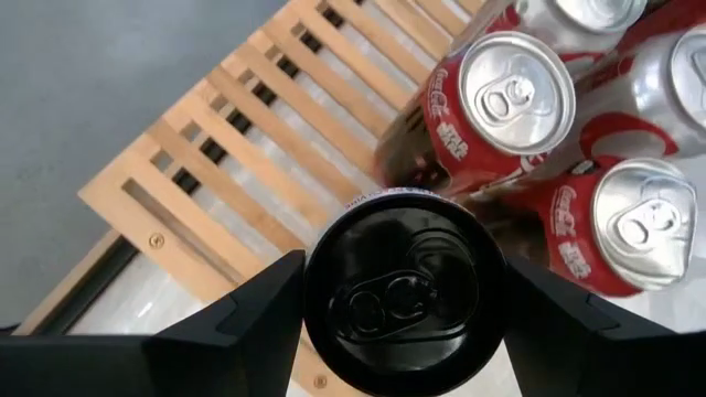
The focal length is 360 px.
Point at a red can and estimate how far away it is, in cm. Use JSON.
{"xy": [613, 210], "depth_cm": 14.5}
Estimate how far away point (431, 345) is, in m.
0.091
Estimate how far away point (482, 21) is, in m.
0.188
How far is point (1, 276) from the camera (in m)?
0.990
